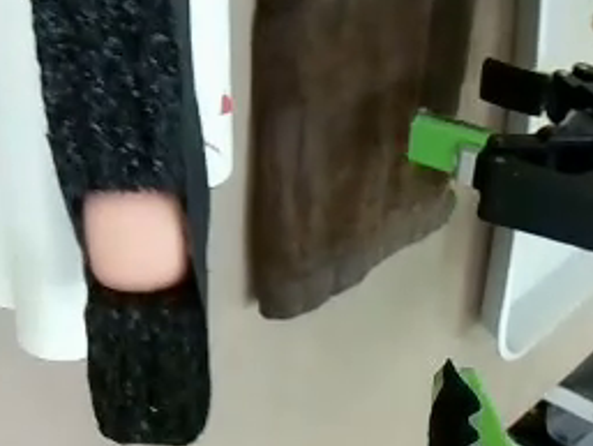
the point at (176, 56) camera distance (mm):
110
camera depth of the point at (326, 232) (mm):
405
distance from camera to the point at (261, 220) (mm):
378
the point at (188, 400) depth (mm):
134
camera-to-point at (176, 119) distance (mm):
115
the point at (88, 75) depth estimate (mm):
109
